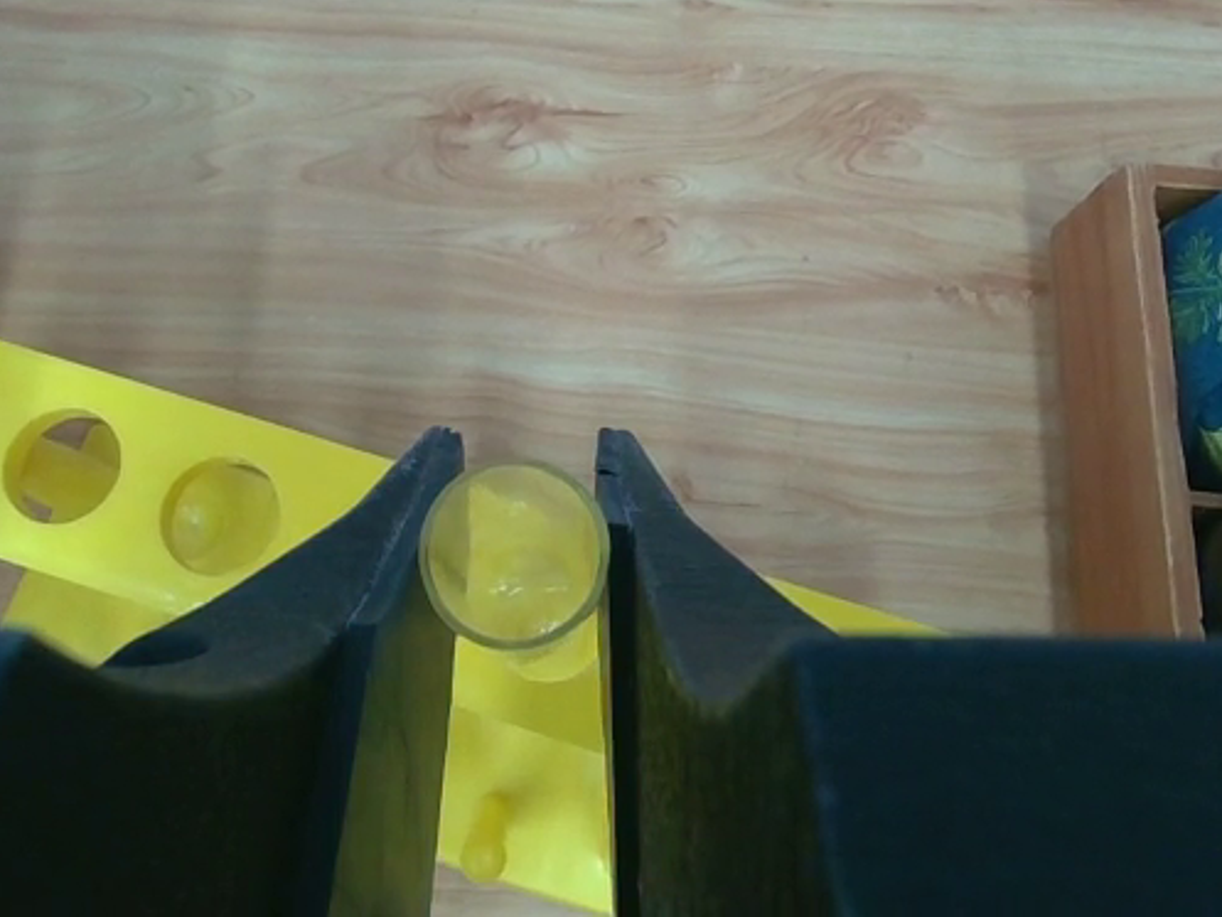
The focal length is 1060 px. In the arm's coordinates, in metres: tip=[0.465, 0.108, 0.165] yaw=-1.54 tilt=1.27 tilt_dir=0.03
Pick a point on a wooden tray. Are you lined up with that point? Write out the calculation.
Wooden tray: pixel (1137, 500)
Going straight down, the gripper lands at: (534, 605)
Offset right in the picture ≈ 0.147 m
Offset up in the picture ≈ 0.020 m
Picture right, in the arm's axes = (cos(yaw), sin(yaw)) = (cos(-1.54), sin(-1.54)) = (0.031, -1.000)
Picture up, in the arm's axes = (-sin(yaw), cos(yaw)) = (1.000, 0.031)
Move = offset right × picture right + offset up × picture up = 0.147 × (0.031, -1.000) + 0.020 × (1.000, 0.031) = (0.025, -0.146) m
Goal = tip + move = (0.465, 0.108) + (0.025, -0.146) = (0.490, -0.038) m
Distance to move = √(0.025² + (-0.146)²) = 0.148 m
Lined up (within 0.02 m)? 0.148 ≥ 0.02, so no
